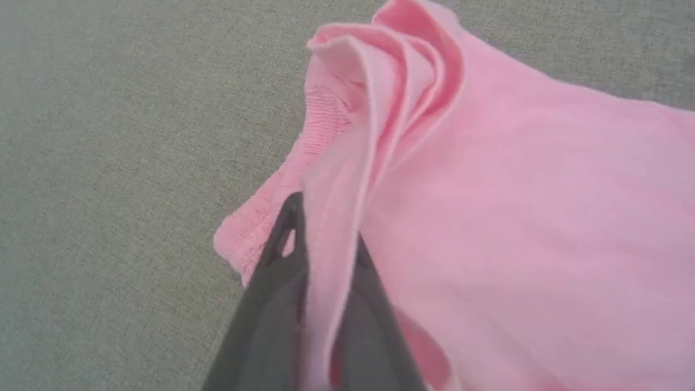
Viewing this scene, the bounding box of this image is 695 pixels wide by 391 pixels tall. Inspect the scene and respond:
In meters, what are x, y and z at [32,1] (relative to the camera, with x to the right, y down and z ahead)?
(-0.320, -0.198, 0.364)

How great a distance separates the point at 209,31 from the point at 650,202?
0.876 feet

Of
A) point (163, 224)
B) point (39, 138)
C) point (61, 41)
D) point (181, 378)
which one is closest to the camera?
point (181, 378)

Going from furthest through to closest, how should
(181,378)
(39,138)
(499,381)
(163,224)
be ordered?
(39,138) > (163,224) > (181,378) > (499,381)

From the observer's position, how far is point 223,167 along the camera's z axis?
23.2 cm

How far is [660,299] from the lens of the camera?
139 millimetres

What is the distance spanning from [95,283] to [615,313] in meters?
0.25

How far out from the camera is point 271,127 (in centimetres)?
23.4

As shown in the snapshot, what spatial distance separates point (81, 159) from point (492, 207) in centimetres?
26.3

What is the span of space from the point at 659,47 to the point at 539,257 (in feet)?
0.48

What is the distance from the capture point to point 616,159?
15.4 centimetres

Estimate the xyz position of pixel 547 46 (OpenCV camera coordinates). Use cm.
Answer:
(10.4, -7.8, 21.9)

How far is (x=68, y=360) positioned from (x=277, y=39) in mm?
232

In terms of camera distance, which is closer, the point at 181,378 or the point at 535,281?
the point at 535,281

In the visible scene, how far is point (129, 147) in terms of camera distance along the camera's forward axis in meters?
0.25

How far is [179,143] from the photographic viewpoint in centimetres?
24.5

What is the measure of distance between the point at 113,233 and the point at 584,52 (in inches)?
11.02

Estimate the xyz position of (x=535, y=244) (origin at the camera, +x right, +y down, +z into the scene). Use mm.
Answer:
(60, 15, 139)

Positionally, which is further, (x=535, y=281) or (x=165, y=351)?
(x=165, y=351)

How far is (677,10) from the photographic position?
0.701 ft

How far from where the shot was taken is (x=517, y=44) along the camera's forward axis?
0.22 m

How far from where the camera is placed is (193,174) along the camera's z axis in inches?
9.25
